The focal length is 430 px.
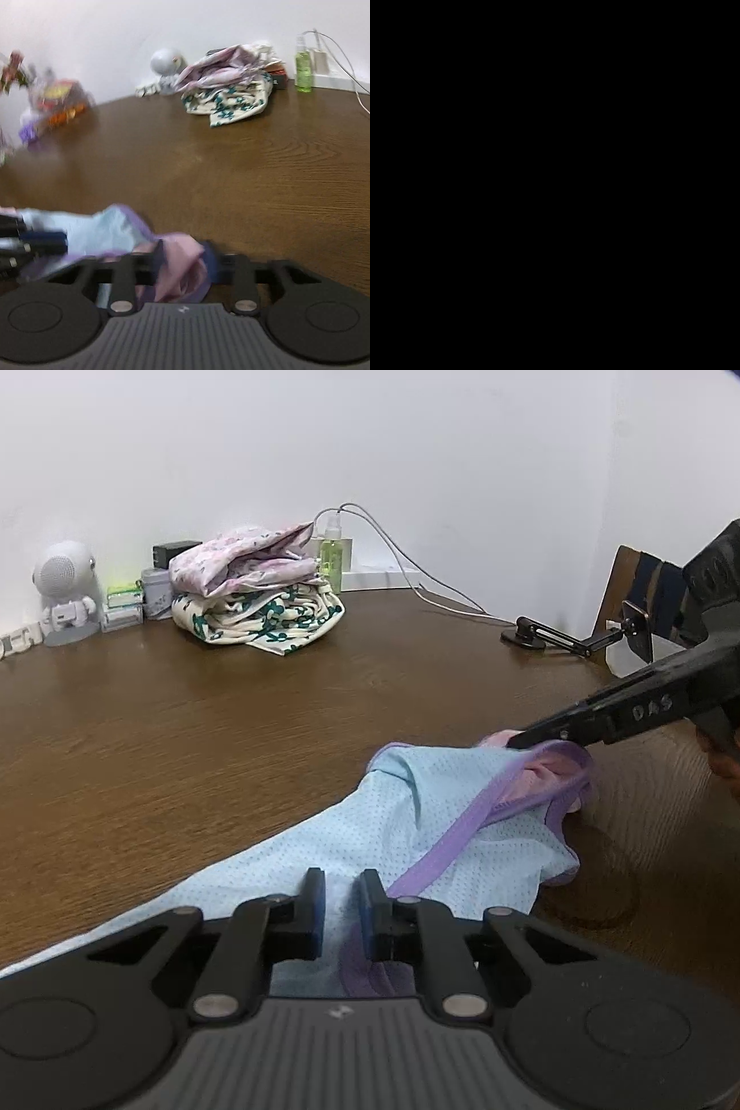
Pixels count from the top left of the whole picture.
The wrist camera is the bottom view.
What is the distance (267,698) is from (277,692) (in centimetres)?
1.2

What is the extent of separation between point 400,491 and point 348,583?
21.8cm

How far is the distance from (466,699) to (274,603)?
0.21 metres

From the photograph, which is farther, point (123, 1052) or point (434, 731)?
point (434, 731)

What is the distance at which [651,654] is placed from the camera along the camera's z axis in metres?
0.52

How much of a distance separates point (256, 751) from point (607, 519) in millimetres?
1305

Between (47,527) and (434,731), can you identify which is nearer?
(434,731)

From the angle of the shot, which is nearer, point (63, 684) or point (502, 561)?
point (63, 684)

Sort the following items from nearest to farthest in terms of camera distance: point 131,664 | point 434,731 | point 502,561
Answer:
point 434,731, point 131,664, point 502,561

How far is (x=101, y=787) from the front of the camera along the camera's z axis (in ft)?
0.71

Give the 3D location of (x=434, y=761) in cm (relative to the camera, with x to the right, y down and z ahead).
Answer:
(3.3, 1.1, 21.6)

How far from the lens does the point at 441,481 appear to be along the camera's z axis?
69.4 centimetres

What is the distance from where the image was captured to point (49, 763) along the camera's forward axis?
0.23 m

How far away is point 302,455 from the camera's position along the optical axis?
21.48 inches

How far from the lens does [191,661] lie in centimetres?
37.6

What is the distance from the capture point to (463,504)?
29.37 inches

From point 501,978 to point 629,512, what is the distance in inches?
54.47

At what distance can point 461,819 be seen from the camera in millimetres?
187

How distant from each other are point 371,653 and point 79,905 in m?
0.34

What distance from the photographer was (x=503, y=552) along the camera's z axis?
0.87m

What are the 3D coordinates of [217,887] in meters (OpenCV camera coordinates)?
(-0.058, 0.056, 0.148)

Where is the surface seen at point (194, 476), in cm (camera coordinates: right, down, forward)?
(-23.8, -38.3, 48.2)

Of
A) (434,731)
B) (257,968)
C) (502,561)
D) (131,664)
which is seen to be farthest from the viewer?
(502,561)
